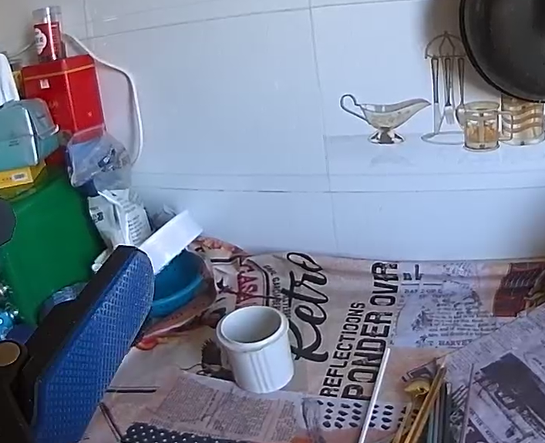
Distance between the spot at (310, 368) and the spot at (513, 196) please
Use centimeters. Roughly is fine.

40 cm

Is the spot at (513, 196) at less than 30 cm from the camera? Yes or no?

No

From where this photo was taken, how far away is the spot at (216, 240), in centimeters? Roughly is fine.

84 cm

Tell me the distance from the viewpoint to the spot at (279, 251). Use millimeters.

811 mm

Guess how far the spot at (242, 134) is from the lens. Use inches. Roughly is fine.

30 in

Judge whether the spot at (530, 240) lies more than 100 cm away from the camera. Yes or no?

No

